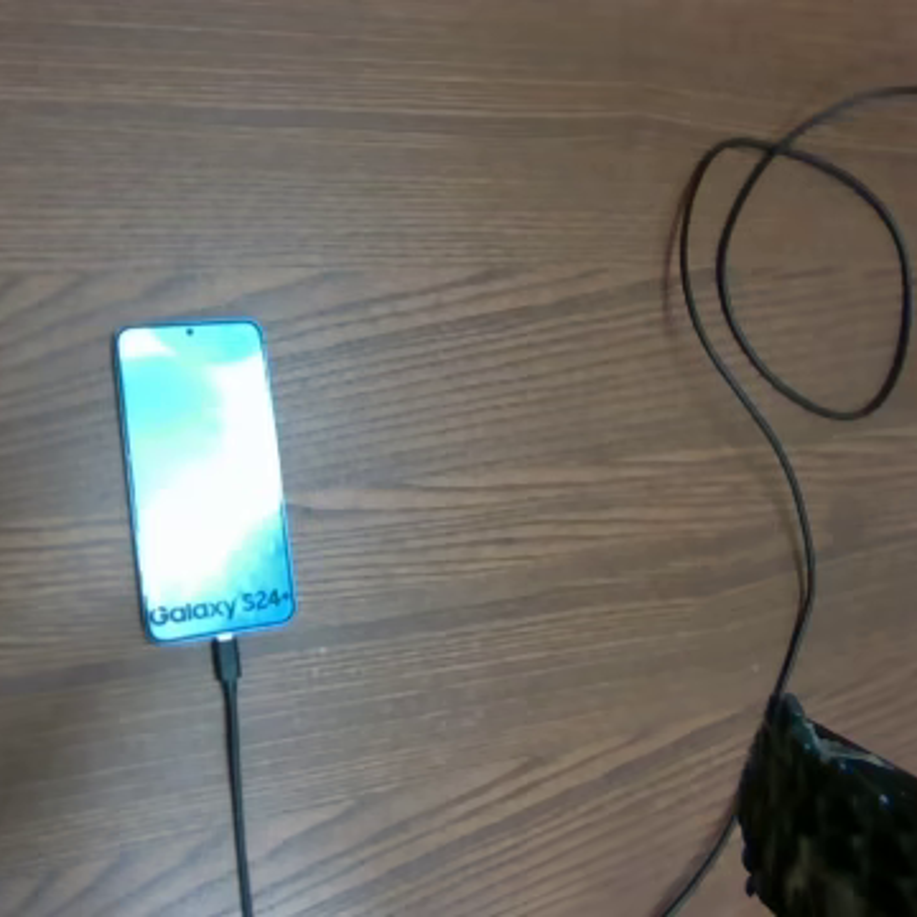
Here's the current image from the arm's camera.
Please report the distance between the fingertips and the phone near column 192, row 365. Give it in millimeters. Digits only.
342
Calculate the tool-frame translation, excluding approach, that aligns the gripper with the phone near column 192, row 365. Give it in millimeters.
left: 88 / down: 68
